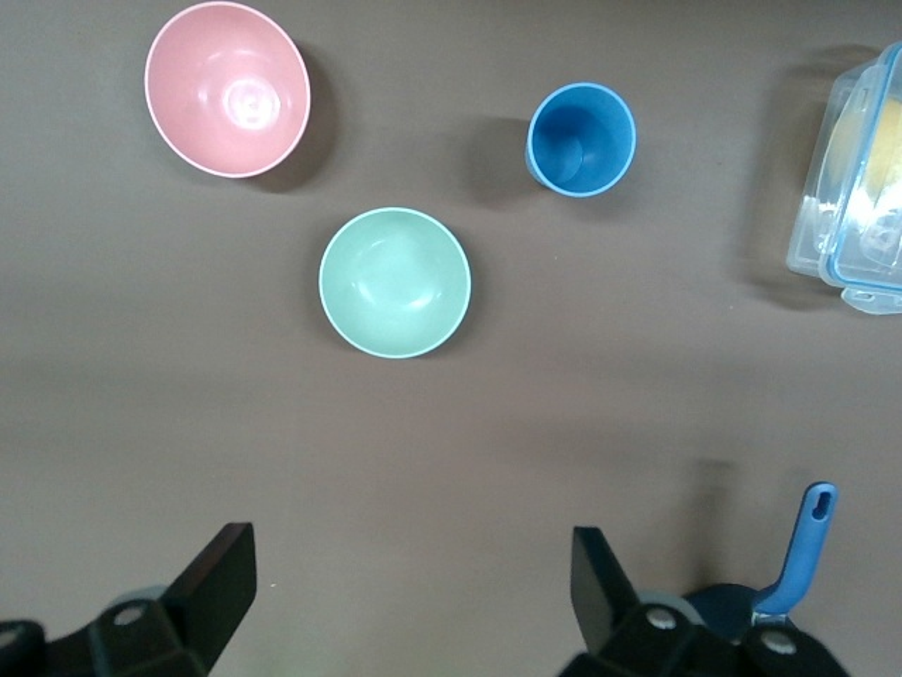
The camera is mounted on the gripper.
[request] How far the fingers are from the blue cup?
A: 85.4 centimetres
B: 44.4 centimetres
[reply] B
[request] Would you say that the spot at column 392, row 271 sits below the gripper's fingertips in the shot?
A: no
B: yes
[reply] A
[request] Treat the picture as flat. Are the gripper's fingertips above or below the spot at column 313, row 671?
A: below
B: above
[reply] B
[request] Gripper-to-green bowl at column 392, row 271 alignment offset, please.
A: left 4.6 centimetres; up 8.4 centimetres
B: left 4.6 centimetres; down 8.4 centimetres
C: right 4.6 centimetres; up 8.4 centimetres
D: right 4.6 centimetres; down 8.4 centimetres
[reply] A
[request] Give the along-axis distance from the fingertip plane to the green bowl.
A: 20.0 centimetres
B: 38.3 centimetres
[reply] B
